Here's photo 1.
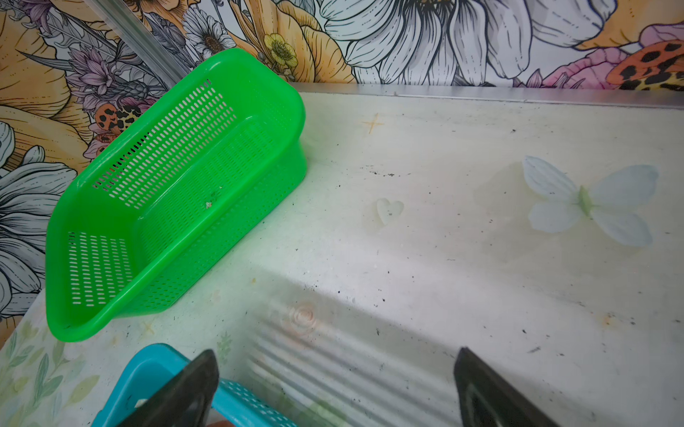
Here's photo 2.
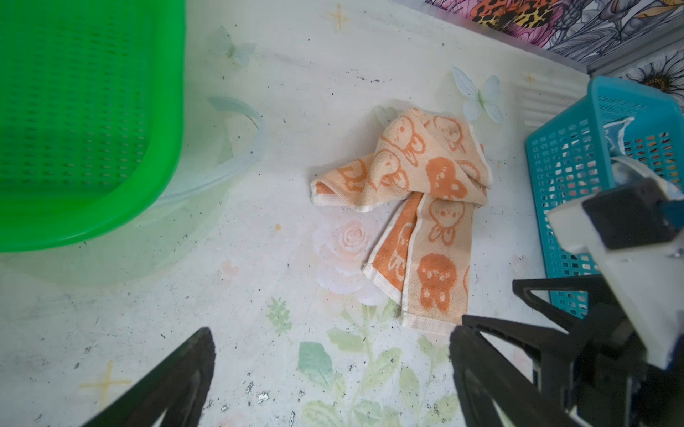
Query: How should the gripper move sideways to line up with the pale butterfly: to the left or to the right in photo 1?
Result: Right
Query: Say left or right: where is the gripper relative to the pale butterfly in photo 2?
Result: Left
